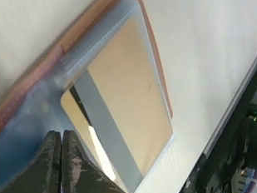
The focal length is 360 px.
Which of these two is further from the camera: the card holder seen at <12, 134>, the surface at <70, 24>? surface at <70, 24>
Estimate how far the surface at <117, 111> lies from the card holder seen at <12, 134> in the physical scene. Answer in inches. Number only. 2.3
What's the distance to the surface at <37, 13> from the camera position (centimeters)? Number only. 13.7
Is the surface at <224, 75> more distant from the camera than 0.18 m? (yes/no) yes
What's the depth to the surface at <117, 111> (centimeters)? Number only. 17.3
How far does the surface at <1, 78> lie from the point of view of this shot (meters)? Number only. 0.128
